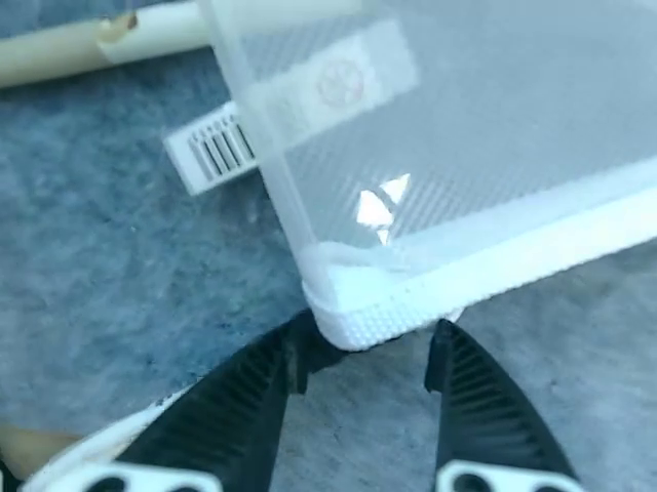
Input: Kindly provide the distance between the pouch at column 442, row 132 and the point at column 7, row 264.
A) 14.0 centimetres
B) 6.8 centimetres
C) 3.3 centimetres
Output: A
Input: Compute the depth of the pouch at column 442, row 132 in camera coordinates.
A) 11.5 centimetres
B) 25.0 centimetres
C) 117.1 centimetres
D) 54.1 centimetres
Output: A
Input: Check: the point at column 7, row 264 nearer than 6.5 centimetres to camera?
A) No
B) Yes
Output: A
